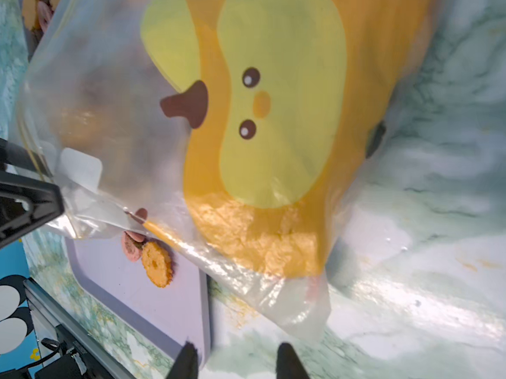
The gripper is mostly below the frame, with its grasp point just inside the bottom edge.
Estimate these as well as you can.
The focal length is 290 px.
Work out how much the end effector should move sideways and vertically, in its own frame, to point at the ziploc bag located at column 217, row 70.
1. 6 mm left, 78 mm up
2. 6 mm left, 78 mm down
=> 1.
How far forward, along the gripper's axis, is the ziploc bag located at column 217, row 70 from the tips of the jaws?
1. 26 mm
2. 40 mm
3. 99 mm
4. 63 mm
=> 4.
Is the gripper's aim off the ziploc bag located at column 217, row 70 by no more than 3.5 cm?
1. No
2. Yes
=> 1.
